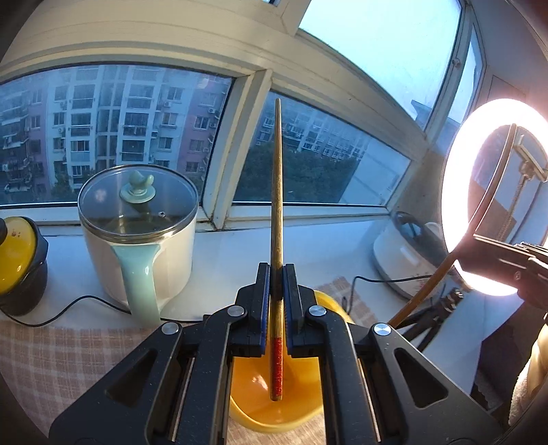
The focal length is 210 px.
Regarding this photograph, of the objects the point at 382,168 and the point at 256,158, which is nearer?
the point at 256,158

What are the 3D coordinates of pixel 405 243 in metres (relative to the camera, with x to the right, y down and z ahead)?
(0.309, 0.063, 0.427)

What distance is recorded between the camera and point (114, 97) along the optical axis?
0.235 m

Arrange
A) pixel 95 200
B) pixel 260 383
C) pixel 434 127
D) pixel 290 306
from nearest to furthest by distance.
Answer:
1. pixel 290 306
2. pixel 95 200
3. pixel 260 383
4. pixel 434 127

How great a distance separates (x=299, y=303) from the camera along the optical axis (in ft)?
0.277

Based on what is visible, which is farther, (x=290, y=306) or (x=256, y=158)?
(x=256, y=158)

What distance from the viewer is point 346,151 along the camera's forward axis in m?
0.588

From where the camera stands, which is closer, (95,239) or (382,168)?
(95,239)

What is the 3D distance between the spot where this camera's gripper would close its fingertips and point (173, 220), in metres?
0.142

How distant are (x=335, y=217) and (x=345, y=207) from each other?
0.091 metres

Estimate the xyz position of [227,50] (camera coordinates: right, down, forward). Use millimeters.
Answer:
(-69, -245, 235)

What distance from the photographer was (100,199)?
187mm

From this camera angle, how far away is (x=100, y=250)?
0.166m

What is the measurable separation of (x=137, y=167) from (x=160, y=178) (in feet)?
0.158

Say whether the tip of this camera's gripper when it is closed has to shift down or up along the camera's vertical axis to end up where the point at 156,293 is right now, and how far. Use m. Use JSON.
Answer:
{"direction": "down", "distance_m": 0.062}

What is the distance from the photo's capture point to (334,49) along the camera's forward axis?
0.364 metres

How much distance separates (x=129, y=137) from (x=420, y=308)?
2.623 feet

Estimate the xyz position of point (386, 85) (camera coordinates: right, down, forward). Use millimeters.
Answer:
(349, -411, 495)

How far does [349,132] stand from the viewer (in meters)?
0.540

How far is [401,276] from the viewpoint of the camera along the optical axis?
1.438 ft

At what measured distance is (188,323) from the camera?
259mm

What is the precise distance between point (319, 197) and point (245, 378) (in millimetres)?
556

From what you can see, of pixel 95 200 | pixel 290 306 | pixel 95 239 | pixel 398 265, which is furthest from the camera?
pixel 398 265

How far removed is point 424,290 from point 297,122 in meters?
0.437

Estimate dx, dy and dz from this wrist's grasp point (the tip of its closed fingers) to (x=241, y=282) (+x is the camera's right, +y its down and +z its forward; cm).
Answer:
(-5.9, 8.3, 23.5)

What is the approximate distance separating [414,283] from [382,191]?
1.798 ft

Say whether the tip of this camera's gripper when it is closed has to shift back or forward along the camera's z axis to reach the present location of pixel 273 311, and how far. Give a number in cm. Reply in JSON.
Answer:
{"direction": "back", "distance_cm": 2.1}
